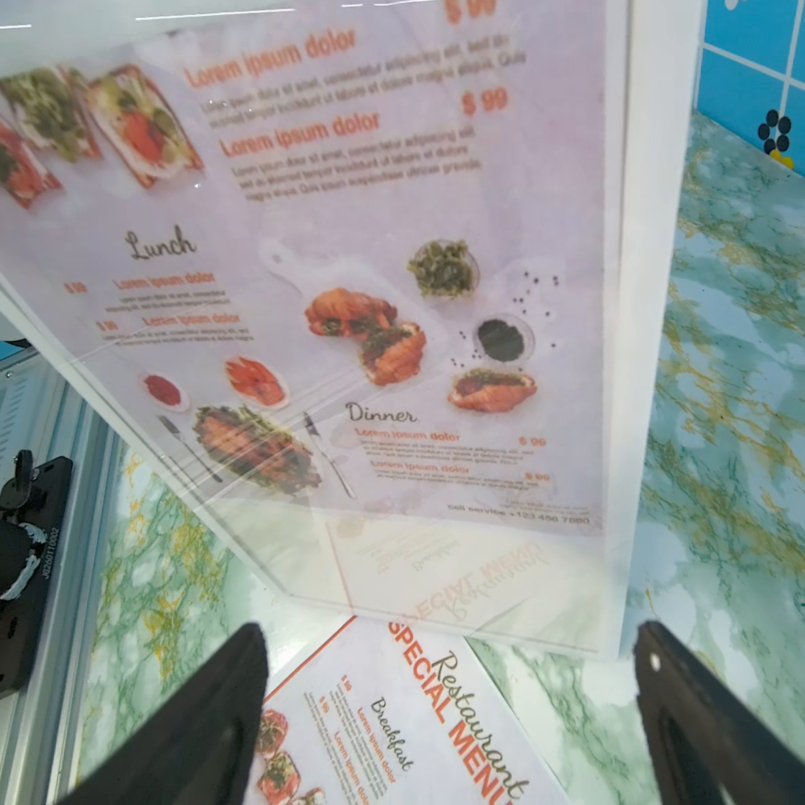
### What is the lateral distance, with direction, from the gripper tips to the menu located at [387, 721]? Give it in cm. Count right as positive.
-3

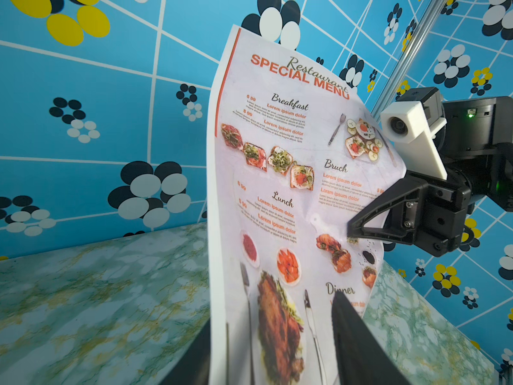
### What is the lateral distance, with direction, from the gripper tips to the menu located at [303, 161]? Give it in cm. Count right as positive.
+2

